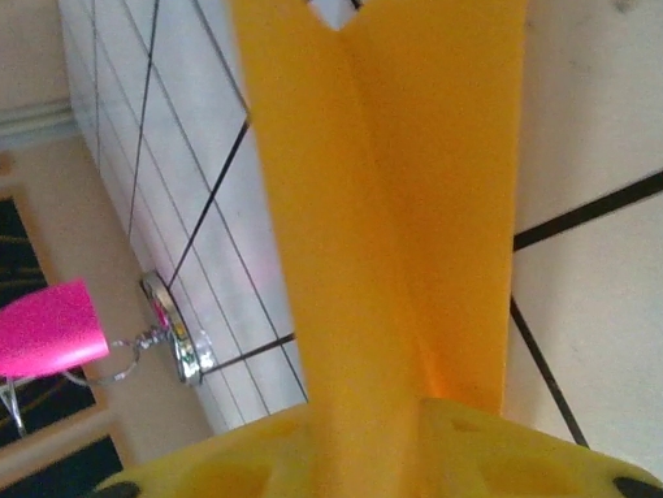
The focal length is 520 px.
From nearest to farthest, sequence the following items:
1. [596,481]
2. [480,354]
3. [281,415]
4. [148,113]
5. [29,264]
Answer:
[596,481]
[281,415]
[480,354]
[148,113]
[29,264]

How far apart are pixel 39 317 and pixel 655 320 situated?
506 millimetres

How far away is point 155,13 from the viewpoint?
0.981 ft

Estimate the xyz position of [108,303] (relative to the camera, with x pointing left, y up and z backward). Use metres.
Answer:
(0.311, -0.076, -0.735)

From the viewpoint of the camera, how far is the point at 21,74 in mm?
651

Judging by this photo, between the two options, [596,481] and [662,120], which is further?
[662,120]

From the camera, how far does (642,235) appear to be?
100 mm

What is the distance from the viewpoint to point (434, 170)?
5.11 inches

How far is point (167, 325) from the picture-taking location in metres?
0.569

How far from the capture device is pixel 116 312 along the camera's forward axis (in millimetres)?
736

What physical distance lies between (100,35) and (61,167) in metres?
0.391

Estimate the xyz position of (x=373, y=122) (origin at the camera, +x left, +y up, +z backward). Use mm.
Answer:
(-12, 34, -137)

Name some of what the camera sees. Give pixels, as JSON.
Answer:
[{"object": "paper", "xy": [373, 181]}]

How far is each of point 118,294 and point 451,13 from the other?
0.720 m

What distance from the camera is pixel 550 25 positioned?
10.0 cm

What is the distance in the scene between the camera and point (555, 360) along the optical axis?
13.1 cm

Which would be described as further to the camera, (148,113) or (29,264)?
(29,264)

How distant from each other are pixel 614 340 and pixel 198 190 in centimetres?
28.6
